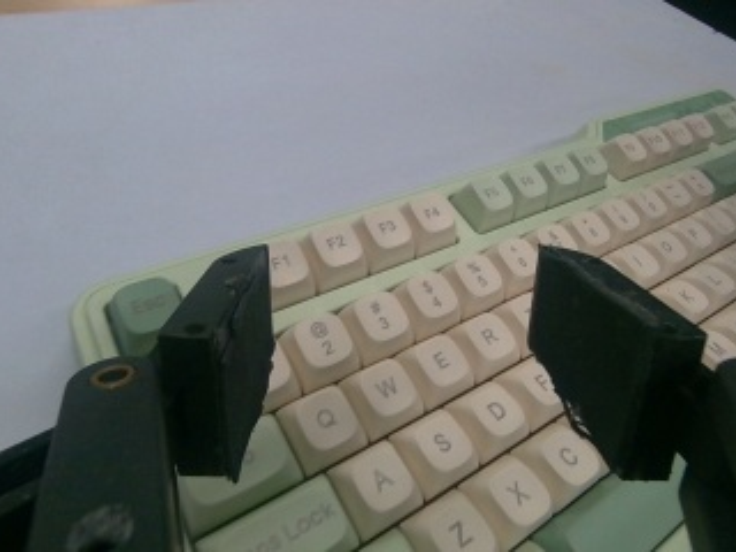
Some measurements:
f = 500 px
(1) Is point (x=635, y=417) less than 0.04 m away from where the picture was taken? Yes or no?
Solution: no
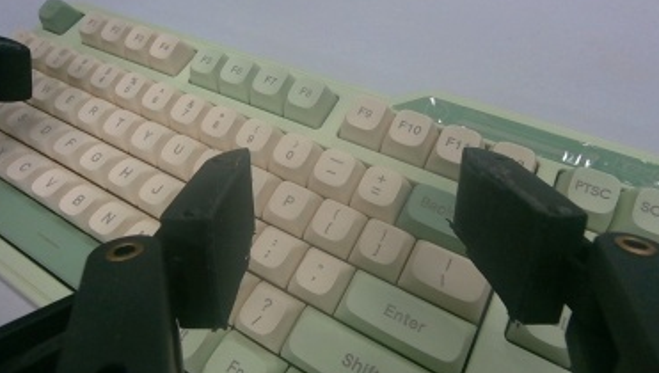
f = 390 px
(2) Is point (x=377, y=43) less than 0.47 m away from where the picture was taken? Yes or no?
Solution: yes
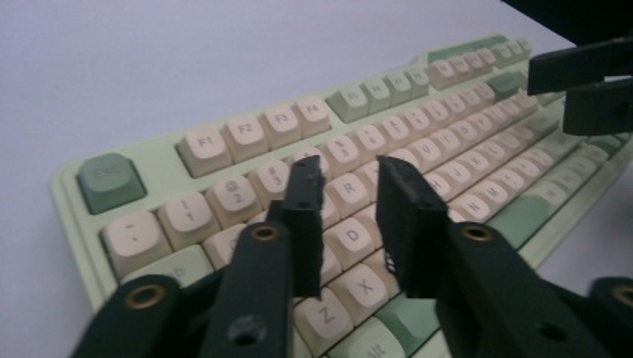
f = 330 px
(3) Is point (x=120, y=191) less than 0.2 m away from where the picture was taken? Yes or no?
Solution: yes
